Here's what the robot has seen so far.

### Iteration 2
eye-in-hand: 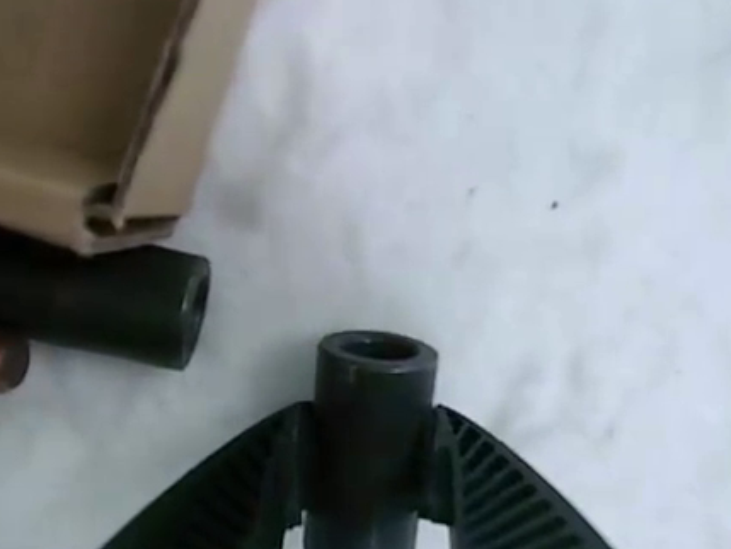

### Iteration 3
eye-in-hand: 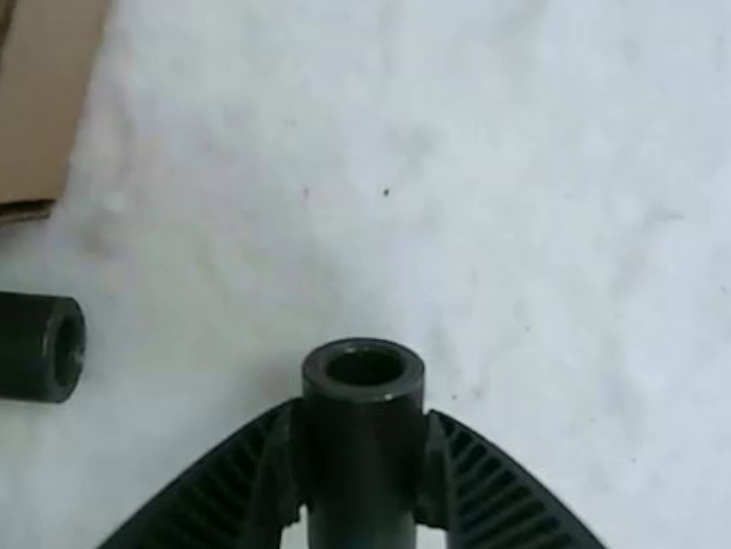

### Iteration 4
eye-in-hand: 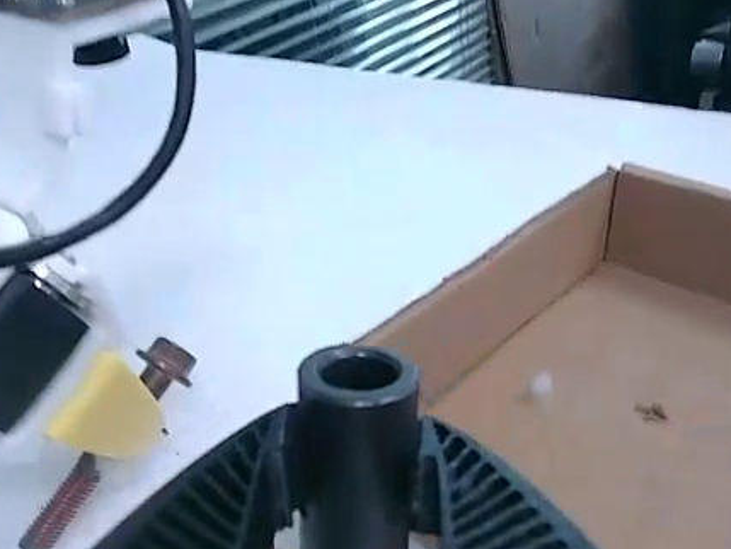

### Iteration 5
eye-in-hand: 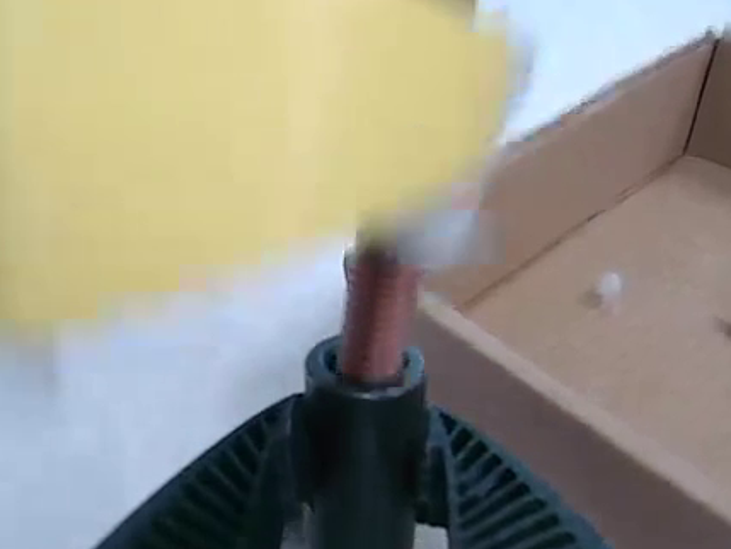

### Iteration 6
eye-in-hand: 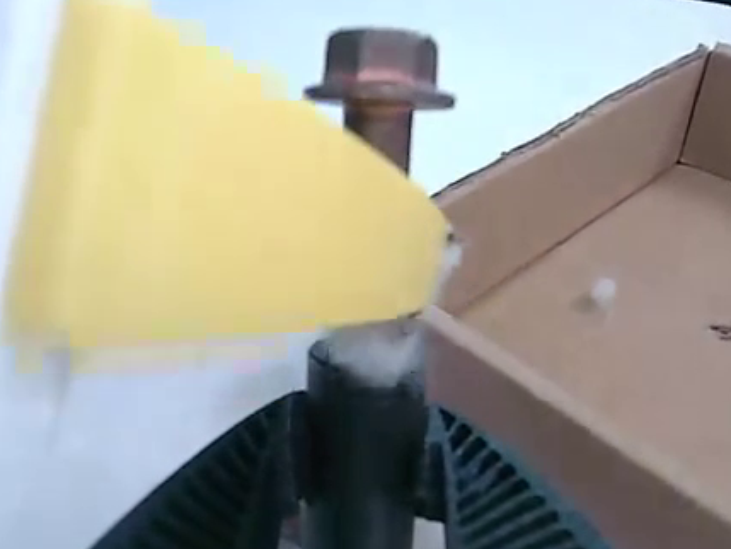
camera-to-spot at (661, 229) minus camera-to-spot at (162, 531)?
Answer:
Approximately 15 cm.
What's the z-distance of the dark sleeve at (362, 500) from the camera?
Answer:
Approximately 12 cm.
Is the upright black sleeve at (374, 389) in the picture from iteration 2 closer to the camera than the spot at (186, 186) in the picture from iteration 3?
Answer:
Yes.
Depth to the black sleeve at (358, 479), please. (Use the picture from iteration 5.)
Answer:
Approximately 12 cm.
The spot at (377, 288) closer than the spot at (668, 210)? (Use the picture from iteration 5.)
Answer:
Yes.
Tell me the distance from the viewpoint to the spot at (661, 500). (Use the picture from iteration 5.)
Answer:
Approximately 13 cm.
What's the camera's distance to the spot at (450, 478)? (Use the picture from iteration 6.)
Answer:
Approximately 10 cm.
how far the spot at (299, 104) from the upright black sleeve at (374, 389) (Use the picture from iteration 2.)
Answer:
Approximately 5 cm.
